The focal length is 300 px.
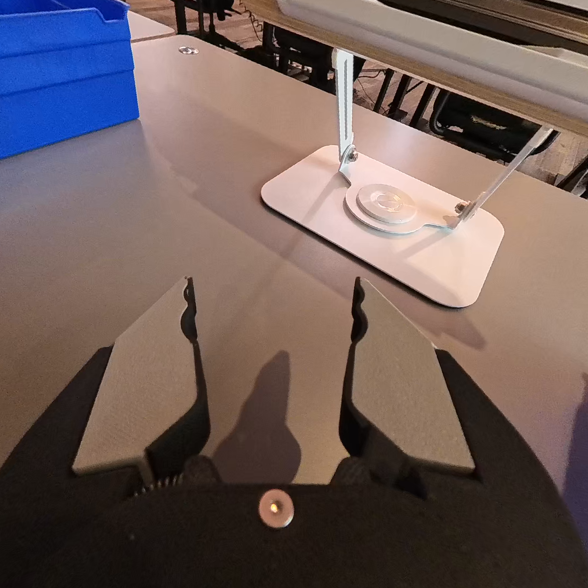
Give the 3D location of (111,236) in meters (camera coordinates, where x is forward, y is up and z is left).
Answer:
(0.241, 0.047, 0.155)

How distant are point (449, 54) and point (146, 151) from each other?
0.297 metres

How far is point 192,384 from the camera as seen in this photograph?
2.92 inches

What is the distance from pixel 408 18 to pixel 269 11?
0.343 feet

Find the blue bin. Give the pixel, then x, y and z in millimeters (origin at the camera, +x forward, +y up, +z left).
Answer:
[18,79], at (250, 187, 242)

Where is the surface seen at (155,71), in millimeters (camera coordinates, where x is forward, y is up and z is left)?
(459, 342, 216)

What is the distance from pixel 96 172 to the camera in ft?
0.948

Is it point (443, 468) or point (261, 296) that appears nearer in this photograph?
point (443, 468)

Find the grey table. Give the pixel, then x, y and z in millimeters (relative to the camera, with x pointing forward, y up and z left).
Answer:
(113,220), at (253, 64, 160)

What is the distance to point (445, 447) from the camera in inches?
2.53

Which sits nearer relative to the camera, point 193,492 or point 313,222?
point 193,492

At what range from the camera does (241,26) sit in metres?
3.218

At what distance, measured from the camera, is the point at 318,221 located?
291 millimetres

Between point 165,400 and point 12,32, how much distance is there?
344mm

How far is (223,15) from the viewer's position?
2.267 metres

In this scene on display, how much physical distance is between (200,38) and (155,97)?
6.431 ft

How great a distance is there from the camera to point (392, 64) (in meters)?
0.188

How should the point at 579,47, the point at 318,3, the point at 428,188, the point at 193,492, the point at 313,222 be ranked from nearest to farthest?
1. the point at 193,492
2. the point at 579,47
3. the point at 318,3
4. the point at 313,222
5. the point at 428,188

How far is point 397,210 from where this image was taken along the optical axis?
0.310 m

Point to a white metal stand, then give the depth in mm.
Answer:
[380, 220], 301 mm
